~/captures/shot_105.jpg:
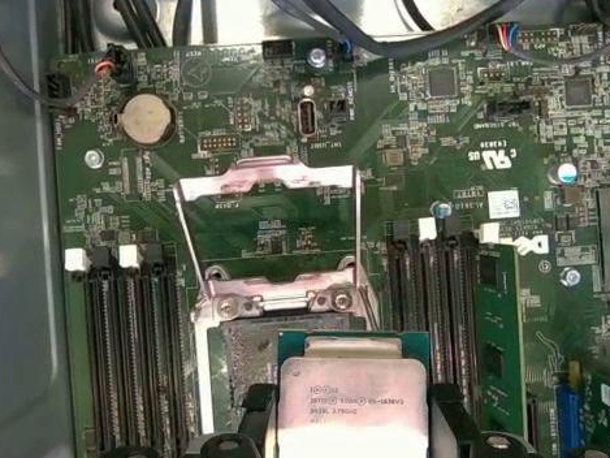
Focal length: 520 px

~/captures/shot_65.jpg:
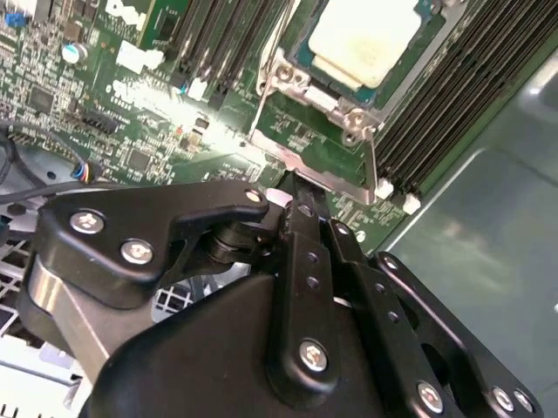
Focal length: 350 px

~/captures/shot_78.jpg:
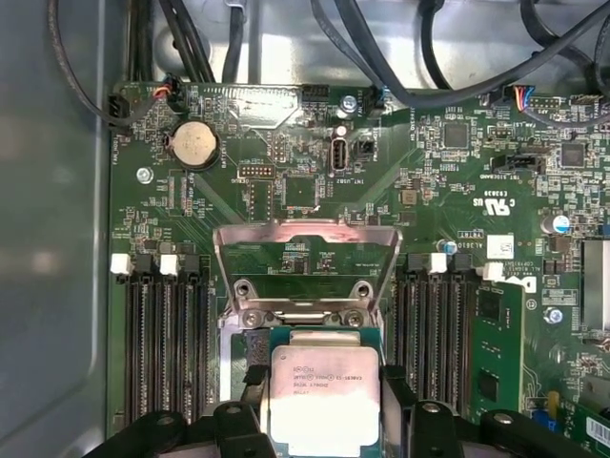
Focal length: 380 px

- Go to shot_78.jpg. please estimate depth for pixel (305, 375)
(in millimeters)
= 149
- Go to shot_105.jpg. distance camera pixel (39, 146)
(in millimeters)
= 206
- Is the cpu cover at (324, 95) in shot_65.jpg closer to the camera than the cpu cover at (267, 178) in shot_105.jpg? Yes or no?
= yes
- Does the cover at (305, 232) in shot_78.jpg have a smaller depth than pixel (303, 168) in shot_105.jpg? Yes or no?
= yes
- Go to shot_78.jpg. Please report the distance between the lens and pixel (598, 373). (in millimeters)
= 181
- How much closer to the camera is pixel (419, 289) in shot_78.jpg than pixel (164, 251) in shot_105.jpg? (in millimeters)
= 31
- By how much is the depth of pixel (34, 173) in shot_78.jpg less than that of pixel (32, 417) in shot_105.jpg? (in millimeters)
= 66
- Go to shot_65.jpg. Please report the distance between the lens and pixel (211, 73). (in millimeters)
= 174
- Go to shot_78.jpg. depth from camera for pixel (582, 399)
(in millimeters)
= 157
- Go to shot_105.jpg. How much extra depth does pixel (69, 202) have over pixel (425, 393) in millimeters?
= 66
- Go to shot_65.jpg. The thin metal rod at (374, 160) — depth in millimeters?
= 196
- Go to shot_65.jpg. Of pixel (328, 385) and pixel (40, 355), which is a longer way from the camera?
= pixel (40, 355)
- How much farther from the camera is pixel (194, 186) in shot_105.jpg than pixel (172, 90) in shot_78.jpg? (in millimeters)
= 53
